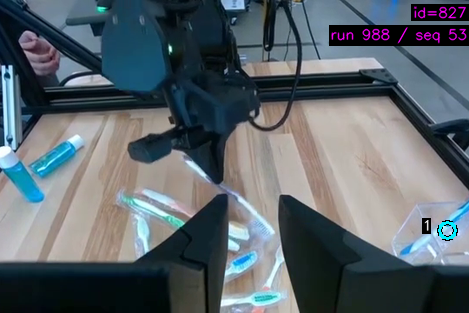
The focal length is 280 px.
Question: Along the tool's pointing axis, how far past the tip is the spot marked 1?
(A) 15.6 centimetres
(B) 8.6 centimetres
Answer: (A)

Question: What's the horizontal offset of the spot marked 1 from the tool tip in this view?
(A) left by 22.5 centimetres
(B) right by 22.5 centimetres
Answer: (B)

